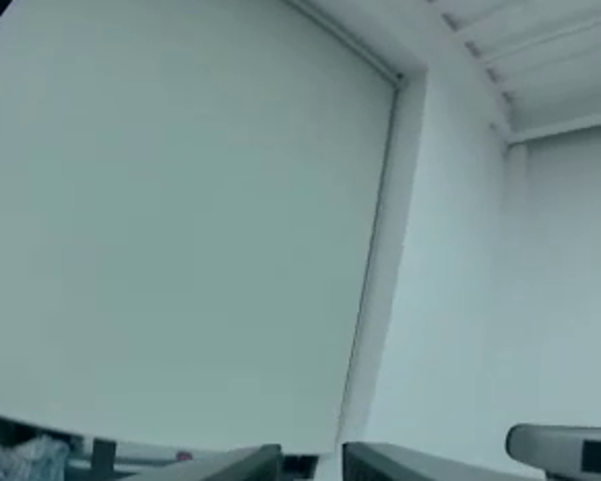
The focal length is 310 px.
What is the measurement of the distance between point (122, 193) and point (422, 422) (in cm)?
153.5

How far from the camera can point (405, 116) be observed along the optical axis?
5.013 feet

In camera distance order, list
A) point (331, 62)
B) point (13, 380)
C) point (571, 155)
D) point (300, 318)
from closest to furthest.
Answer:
1. point (13, 380)
2. point (300, 318)
3. point (331, 62)
4. point (571, 155)

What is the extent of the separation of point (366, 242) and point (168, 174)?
861mm

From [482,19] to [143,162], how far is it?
6.046 ft

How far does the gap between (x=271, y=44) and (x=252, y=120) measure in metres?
0.392

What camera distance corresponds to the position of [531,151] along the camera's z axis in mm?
1867

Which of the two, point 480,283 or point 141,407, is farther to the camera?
point 480,283

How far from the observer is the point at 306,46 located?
1.332 m

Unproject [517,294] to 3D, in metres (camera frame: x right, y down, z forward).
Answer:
(1.318, 0.293, 1.650)

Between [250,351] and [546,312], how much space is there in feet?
5.375

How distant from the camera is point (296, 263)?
1.189m

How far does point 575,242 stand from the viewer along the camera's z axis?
4.835 ft

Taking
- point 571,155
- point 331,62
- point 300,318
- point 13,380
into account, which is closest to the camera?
point 13,380

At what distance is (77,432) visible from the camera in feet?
2.441

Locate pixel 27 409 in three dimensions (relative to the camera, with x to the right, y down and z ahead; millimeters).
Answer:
(-851, 496, 682)

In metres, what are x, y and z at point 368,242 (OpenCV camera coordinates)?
(0.307, 0.006, 1.387)

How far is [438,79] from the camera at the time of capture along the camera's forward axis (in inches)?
61.91

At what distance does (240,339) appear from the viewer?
104.2cm

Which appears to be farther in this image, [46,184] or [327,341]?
[327,341]

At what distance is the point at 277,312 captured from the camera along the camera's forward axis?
1.125 meters

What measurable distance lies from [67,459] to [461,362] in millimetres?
1812

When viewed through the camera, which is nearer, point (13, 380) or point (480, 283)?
point (13, 380)
